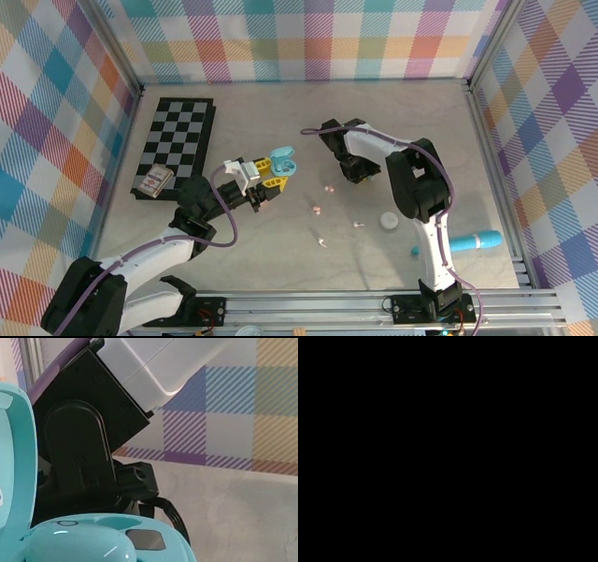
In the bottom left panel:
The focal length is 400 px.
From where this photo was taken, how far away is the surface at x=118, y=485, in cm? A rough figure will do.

26 centimetres.

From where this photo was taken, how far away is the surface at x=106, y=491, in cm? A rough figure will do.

24 centimetres.

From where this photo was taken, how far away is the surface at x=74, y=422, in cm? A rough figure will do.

22 centimetres.

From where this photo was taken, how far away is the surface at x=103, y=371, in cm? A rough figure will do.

22 centimetres.

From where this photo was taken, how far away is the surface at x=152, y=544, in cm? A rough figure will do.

8 centimetres.

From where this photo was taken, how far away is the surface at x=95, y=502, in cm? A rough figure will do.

25 centimetres.

